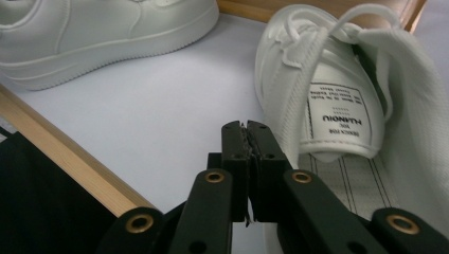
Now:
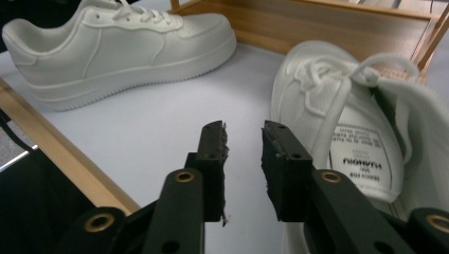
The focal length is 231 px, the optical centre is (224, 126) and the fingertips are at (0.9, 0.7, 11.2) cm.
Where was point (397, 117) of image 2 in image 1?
[378, 71]
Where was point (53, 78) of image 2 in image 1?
[22, 54]
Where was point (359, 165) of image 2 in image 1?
[339, 122]
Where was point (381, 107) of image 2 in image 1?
[364, 66]
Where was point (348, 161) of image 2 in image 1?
[328, 118]
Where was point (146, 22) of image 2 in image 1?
out of view
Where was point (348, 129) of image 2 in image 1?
[329, 87]
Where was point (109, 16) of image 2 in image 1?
out of view
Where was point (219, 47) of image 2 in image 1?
[201, 16]
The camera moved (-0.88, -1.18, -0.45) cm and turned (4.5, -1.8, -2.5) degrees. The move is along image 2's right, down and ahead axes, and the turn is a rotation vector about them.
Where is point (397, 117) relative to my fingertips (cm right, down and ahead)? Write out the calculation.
Match in image 1: (378, 71)
Lens distortion: small
Corrected for the turn = (378, 71) rotated by (-4.5, 1.8, 2.5) degrees = (388, 96)
Parallax in y = 96 - 117 = -21 px
Pixels from centre = 96 - 126 = -30 px
Depth = (focal length * move down - pixels from centre * move ahead) / parallax = (231 * (-1.18) - (-30) * (-0.45)) / (-21) = (-272.58 - 13.5) / (-21) = -286.08 / (-21) = 13.6 cm
Right of the camera = (x - centre x) * depth / focal length = (397 - 224) * 13.6 / 231 = 10.2 cm
Down from the camera = (y - centre y) * depth / focal length = (117 - 126) * 13.6 / 231 = -0.5 cm
From the fingertips = (right, down, depth) - fingertips = (10.2, -0.5, 13.6) - (0.9, 0.7, 11.2) = (9.3, -1.2, 2.4) cm
Between the fingers? no
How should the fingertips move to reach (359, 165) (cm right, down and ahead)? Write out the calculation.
Match in image 1: (339, 122)
Lens distortion: small, but the parallax is too slight for a reliable depth
Estimated depth ≈ 12.8 cm
Right of the camera = (x - centre x) * depth / focal length = (359 - 224) * 12.8 / 231 = 7.5 cm
Down from the camera = (y - centre y) * depth / focal length = (165 - 126) * 12.8 / 231 = 2.2 cm
From the fingertips = (right, down, depth) - fingertips = (7.5, 2.2, 12.8) - (0.9, 0.7, 11.2) = (6.6, 1.5, 1.6) cm
Between the fingers? no
